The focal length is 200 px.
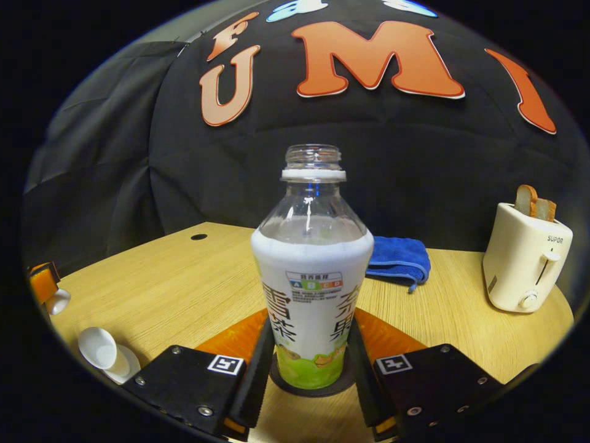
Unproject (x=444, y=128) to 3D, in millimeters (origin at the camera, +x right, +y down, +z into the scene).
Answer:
(274, -204, 252)

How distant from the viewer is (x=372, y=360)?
0.064 meters

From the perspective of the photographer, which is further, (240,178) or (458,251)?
(240,178)

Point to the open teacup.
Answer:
(97, 346)

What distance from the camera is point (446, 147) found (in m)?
0.265

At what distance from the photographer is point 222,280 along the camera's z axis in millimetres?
313

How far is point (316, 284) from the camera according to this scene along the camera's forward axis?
6.7 centimetres

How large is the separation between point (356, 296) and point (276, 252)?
1.79 inches

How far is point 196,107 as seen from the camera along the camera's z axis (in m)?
0.484

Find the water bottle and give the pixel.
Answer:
(313, 277)

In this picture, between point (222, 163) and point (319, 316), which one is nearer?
point (319, 316)

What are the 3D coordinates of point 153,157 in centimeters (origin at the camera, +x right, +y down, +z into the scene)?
(-61.7, -31.7, 65.2)

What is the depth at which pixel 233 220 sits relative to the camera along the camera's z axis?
583 millimetres

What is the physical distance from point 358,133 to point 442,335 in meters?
0.394

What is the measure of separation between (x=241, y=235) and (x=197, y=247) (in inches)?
5.04

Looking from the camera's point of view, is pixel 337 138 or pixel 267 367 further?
pixel 337 138

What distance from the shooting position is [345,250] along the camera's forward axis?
2.62 inches

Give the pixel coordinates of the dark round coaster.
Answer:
[281, 383]

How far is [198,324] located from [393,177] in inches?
16.65

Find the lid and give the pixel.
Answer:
[59, 302]

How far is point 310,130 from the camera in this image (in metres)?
0.370

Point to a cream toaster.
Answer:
(526, 258)
